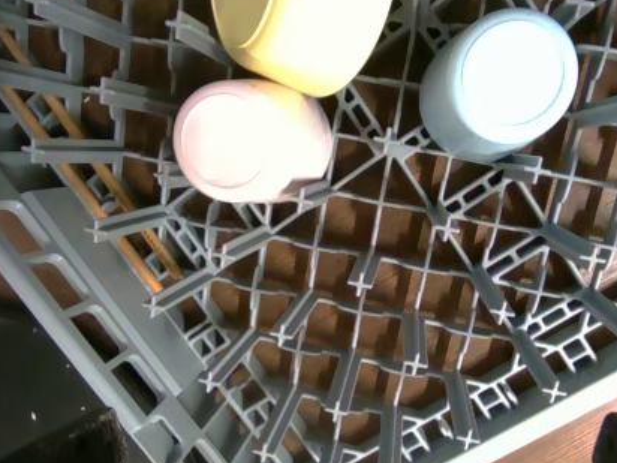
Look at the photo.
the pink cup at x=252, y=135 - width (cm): 6.0
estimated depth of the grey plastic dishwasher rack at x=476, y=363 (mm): 353
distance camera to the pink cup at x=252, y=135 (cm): 23.1
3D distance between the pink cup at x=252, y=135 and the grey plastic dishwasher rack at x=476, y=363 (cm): 22.9
